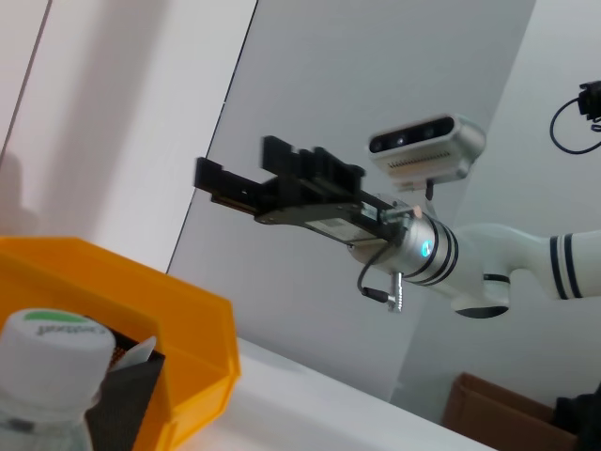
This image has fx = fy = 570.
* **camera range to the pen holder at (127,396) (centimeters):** 35.0
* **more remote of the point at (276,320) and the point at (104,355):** point at (276,320)
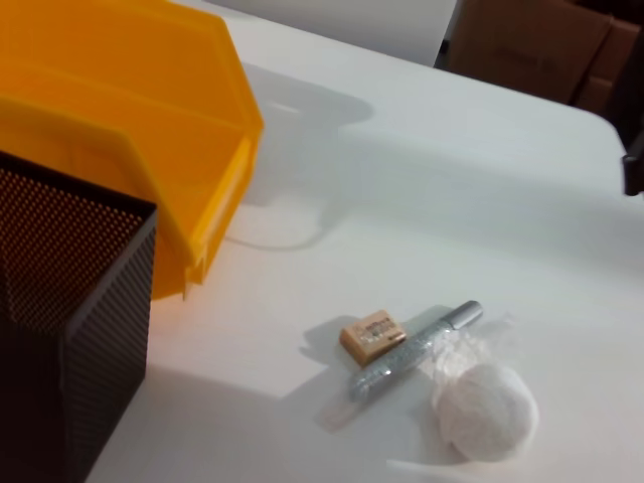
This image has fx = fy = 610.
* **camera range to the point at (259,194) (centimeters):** 43.9
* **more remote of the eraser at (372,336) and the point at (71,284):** eraser at (372,336)
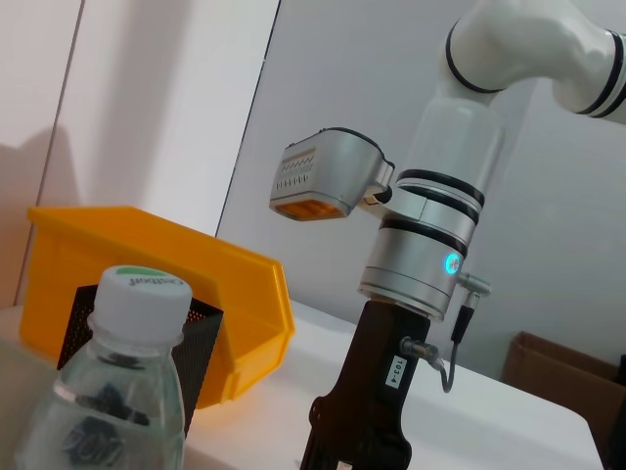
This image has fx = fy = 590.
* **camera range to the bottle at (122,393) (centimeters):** 20.0
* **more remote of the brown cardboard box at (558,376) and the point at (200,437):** brown cardboard box at (558,376)
